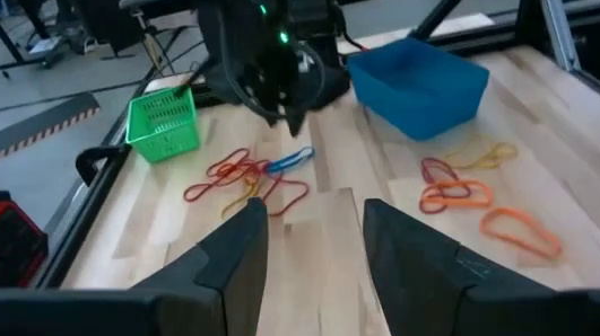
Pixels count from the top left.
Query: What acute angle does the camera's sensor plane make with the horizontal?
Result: 49 degrees
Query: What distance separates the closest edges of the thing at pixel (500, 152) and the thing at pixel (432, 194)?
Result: 0.9 in
